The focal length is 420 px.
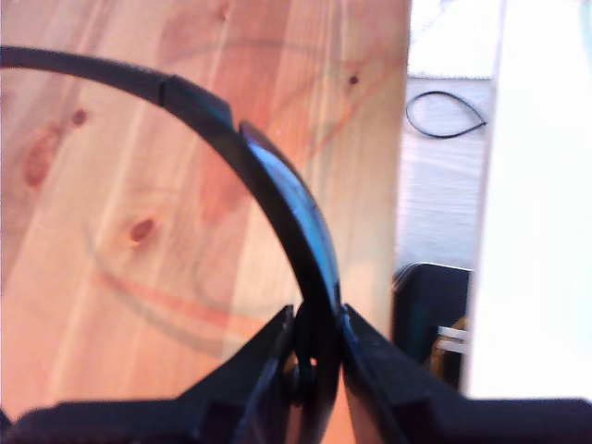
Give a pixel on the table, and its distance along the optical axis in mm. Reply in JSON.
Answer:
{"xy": [112, 166], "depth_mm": 274}

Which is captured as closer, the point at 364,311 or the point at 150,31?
the point at 364,311

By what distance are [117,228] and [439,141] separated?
1.178 meters

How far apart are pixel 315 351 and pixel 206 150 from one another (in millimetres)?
197

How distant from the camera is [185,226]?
0.829 ft

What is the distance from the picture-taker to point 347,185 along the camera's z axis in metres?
0.248

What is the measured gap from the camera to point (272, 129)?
0.883 feet

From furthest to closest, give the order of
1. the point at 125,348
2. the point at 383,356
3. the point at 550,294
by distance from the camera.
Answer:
the point at 125,348 → the point at 550,294 → the point at 383,356

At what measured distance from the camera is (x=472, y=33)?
55.08 inches

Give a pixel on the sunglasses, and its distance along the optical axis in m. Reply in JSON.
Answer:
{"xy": [278, 198], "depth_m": 0.091}

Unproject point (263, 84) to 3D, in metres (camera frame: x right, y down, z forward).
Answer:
(-0.026, -0.096, 0.282)

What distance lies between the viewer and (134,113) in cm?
28.7

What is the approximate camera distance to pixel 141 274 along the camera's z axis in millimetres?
246

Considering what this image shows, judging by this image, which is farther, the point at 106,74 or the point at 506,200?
the point at 506,200

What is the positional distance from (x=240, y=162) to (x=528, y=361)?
7.13 inches

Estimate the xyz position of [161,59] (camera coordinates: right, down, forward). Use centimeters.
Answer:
(-10.1, -12.0, 30.0)

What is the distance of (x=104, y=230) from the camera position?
259 millimetres

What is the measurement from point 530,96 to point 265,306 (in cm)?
19.7

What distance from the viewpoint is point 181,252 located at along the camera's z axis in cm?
24.7
